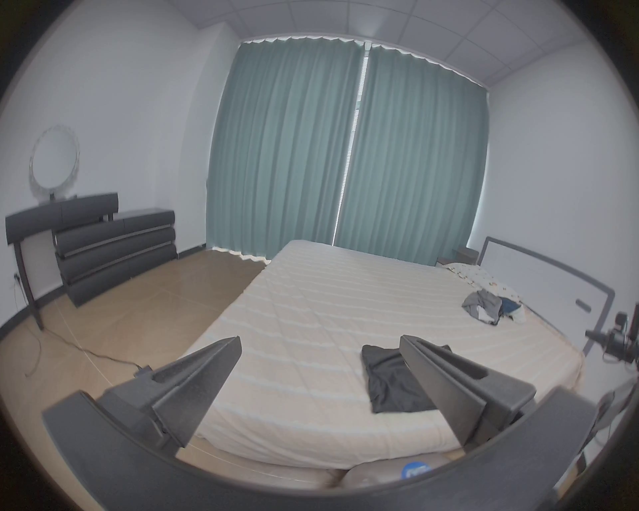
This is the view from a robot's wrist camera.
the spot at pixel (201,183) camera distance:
172 cm
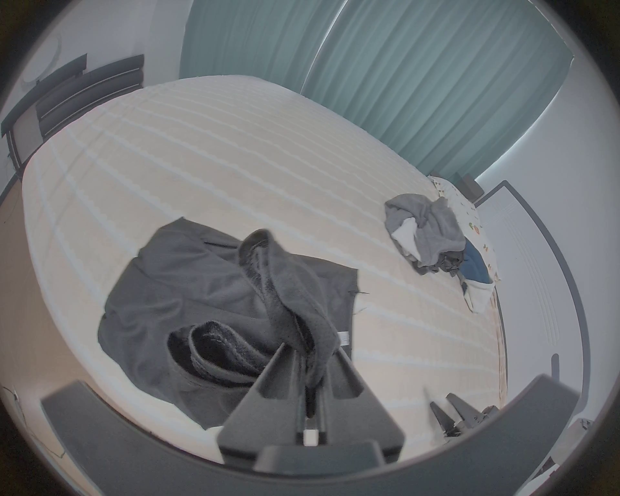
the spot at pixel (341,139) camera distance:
63 cm
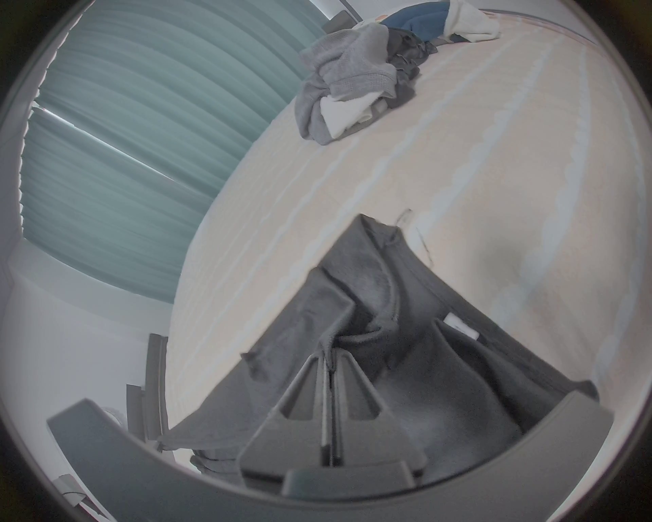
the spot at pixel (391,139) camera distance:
17 cm
